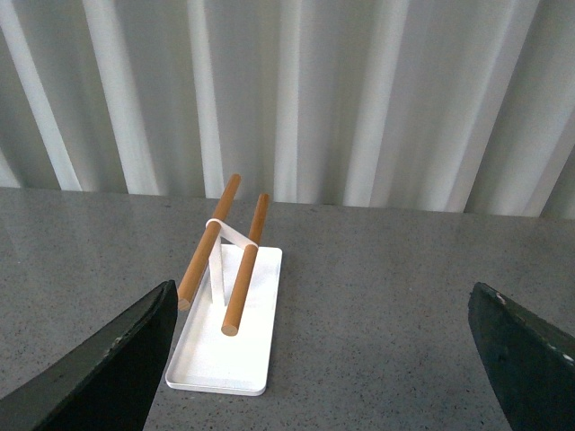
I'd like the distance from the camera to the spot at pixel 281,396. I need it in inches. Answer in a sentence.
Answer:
The camera is 14.5 inches from the spot at pixel 281,396.
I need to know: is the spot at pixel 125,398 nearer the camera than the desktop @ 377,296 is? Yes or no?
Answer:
yes
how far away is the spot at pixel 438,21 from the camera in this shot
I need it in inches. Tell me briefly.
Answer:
21.5 inches, roughly.
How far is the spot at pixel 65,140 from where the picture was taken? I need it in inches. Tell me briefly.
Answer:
About 26.1 inches.
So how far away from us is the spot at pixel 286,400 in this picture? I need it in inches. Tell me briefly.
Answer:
14.4 inches, roughly.
